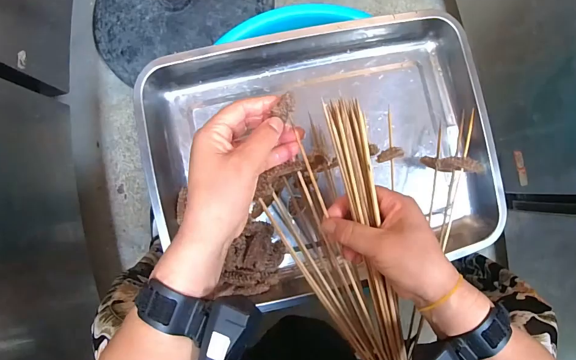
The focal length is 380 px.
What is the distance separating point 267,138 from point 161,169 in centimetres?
15.8

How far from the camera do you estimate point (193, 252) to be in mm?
270

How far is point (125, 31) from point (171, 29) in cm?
10.8

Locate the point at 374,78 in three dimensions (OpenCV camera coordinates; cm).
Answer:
(10.5, -12.3, 43.6)

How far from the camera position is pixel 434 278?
0.894ft

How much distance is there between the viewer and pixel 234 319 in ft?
0.854

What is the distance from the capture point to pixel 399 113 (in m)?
0.438

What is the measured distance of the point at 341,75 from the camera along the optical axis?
434mm

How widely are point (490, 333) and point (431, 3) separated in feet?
2.560

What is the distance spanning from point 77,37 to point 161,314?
751mm

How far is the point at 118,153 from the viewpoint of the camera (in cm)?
76.5

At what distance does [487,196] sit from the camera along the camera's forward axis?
1.346ft

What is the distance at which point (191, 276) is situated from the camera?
270mm

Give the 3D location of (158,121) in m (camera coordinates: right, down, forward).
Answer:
(-0.146, -0.060, 0.401)

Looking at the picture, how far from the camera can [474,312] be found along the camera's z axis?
0.266 metres

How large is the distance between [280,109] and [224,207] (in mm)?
99

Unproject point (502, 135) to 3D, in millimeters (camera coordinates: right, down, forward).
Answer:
(401, -72, 621)
